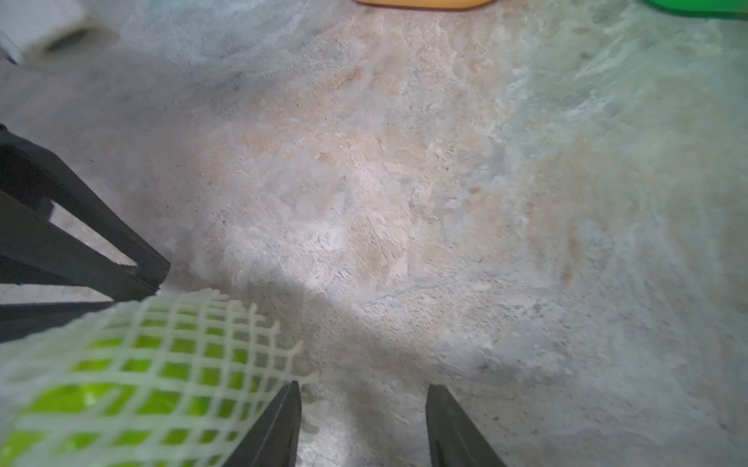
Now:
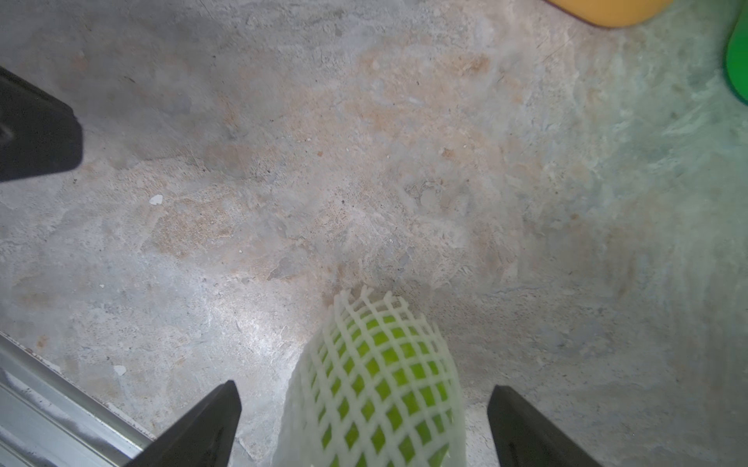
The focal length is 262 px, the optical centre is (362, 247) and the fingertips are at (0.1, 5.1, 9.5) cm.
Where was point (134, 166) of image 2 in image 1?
[76, 223]
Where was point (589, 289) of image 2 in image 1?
[512, 279]
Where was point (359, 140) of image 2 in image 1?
[244, 164]
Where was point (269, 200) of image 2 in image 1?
[163, 231]
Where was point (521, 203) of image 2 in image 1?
[405, 188]
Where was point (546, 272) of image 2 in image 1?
[446, 263]
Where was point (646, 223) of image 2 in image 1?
[581, 179]
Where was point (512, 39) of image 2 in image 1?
[384, 47]
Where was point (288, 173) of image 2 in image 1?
[182, 205]
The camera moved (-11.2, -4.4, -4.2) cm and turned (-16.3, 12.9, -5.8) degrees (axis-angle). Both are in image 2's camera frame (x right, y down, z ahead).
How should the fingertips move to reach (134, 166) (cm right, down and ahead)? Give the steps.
Match in image 1: (76, 223)
Lens distortion: small
Without the rotation = (76, 223) rotated by (16.3, -12.9, 5.8) degrees = (-139, 67)
Parallax in x = -139 - 134 = -273 px
Pixels from centre = -139 - 362 = -501 px
Depth = (focal length · move right - pixels from centre · move ahead) / parallax = (262 · (-11.2) - (-501) · (-4.2)) / (-273) = (-2934.4 - 2104.2) / (-273) = -5038.6 / (-273) = 18.5 cm
Right of the camera ≈ -16.1 cm
Down from the camera ≈ -5.3 cm
From the fingertips = (right, down, depth) - fingertips = (-16.1, -5.3, 18.5) - (0.1, 5.1, 9.5) = (-16.2, -10.4, 9.0) cm
Would closing now pinch that exact spot? no
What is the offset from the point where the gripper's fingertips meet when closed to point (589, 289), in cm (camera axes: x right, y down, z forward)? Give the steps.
Match in image 1: (512, 279)
Lens distortion: small
Without the rotation = (512, 279) rotated by (16.3, -12.9, 5.8) degrees = (441, 215)
Parallax in x = 441 - 589 = -148 px
Pixels from centre = 441 - 362 = 79 px
Depth = (focal length · move right - pixels from centre · move ahead) / parallax = (262 · (-11.2) - 79 · (-4.2)) / (-148) = (-2934.4 - (-331.8)) / (-148) = -2602.6 / (-148) = 17.6 cm
Right of the camera ≈ 15.3 cm
Down from the camera ≈ 2.6 cm
From the fingertips = (right, down, depth) - fingertips = (15.3, 2.6, 17.6) - (0.1, 5.1, 9.5) = (15.2, -2.5, 8.1) cm
Would closing now pinch that exact spot? no
